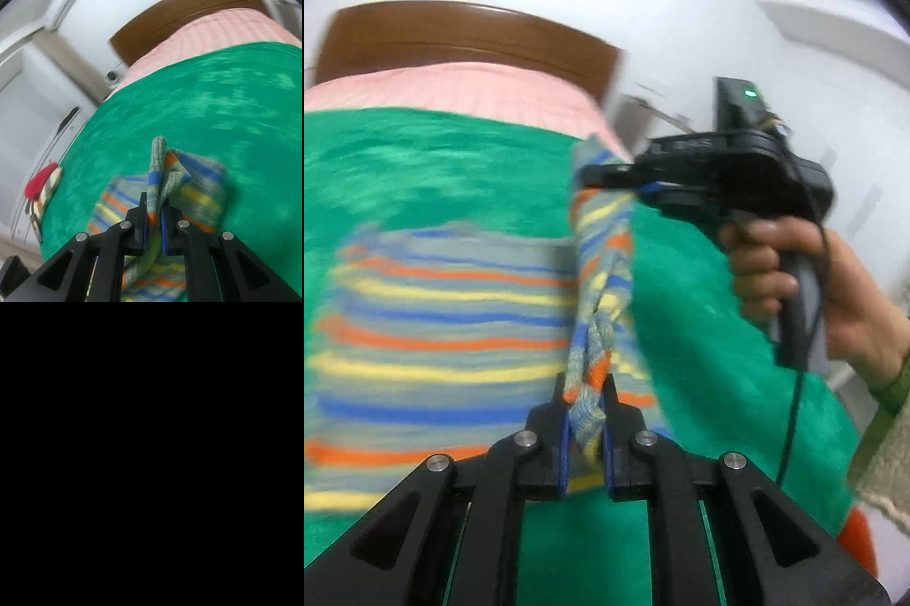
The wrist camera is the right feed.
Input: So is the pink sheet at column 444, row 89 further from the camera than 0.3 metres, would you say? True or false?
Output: true
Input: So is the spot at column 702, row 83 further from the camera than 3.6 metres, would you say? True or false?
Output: false
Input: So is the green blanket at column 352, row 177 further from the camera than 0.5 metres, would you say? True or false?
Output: false
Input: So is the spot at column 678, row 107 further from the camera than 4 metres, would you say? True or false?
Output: false
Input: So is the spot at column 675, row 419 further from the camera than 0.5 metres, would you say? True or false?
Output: false
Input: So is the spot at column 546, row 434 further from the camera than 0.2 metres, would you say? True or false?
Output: false
